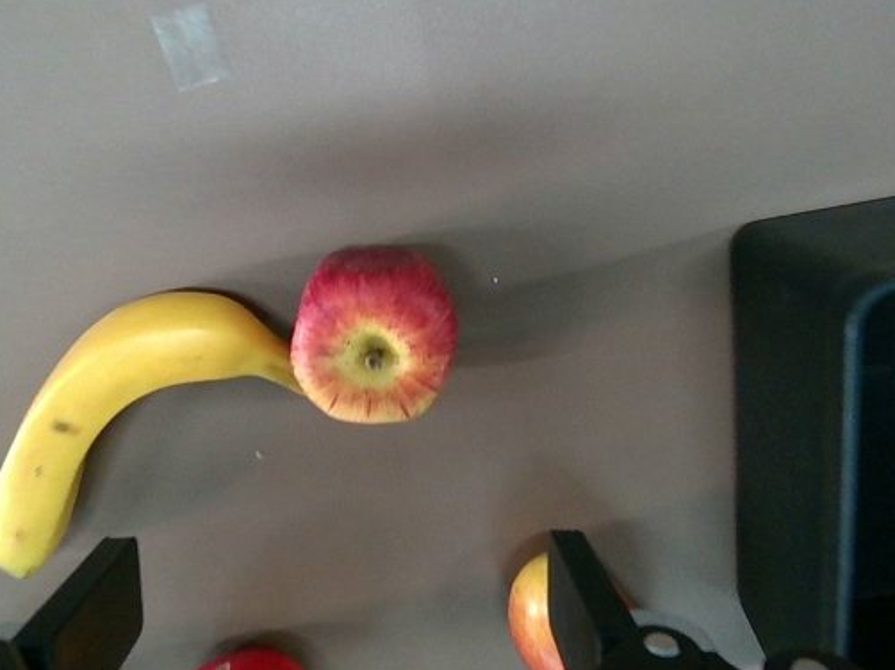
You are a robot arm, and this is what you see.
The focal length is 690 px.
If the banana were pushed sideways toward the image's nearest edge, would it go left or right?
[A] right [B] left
B
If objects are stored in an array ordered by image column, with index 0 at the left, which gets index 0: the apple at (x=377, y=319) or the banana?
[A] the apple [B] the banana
B
